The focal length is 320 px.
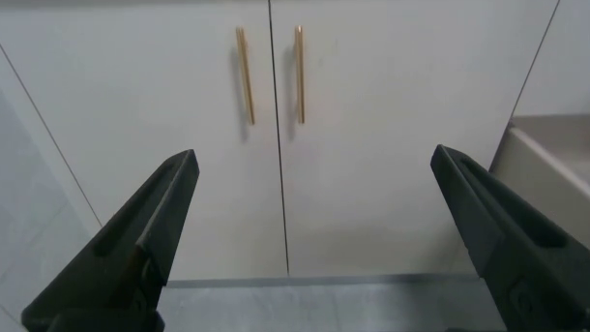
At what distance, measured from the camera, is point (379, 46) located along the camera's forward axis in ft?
1.513

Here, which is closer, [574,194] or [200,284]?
[574,194]

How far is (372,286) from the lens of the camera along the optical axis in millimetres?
865

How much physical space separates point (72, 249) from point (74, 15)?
45.2cm

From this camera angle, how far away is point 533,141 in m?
0.536

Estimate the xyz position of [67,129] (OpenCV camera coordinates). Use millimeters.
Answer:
(-383, -62, 526)

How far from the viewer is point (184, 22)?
43.3 cm

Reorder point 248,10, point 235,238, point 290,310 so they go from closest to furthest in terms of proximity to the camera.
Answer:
1. point 248,10
2. point 235,238
3. point 290,310

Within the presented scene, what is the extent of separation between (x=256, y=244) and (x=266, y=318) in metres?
0.236

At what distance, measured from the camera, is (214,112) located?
0.517 m

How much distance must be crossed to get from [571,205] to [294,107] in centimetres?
42.7

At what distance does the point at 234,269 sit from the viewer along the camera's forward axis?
2.525 feet

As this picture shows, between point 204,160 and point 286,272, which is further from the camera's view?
point 286,272

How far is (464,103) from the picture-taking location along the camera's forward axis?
1.701 ft

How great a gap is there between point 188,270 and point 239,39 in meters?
0.578

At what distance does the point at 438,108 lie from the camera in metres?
0.523

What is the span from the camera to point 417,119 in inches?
21.05

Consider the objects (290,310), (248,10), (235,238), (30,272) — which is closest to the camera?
(248,10)

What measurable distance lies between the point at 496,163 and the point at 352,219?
0.298m

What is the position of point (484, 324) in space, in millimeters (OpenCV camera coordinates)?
(482, 405, 790)

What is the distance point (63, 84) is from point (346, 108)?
44.3cm

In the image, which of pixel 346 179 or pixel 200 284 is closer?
pixel 346 179

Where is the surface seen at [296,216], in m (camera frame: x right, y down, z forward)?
(0.003, 0.106, 0.665)
